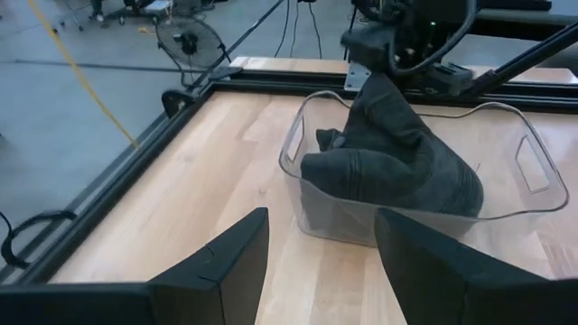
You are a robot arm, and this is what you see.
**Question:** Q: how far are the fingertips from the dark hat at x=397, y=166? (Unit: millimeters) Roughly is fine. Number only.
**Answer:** 200

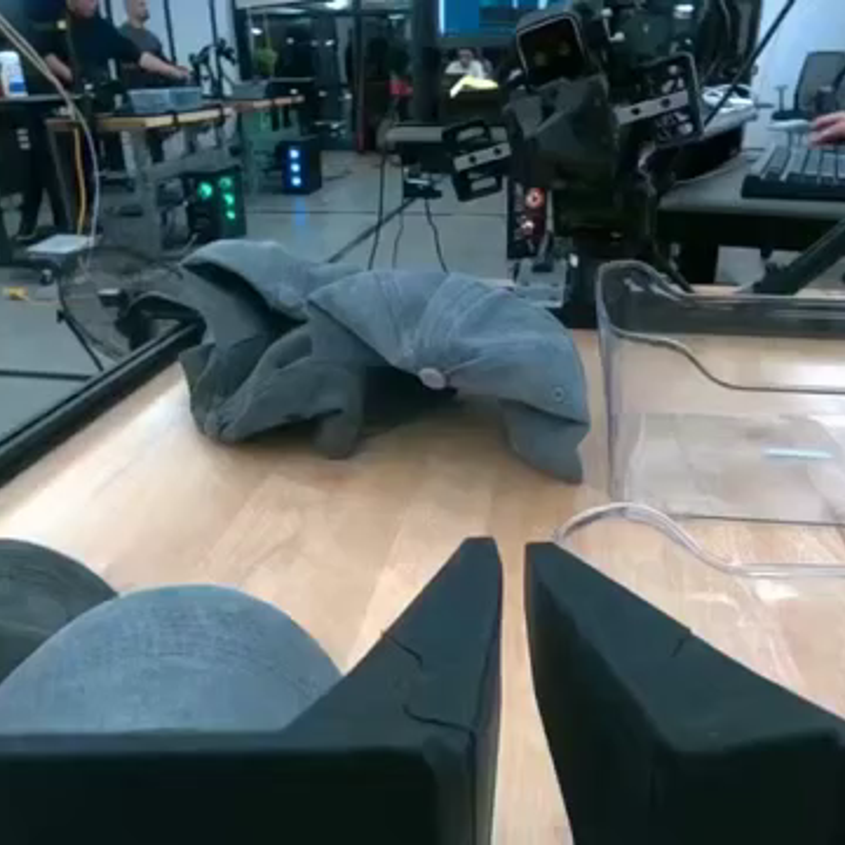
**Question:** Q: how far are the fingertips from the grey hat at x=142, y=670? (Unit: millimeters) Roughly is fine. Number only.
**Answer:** 166

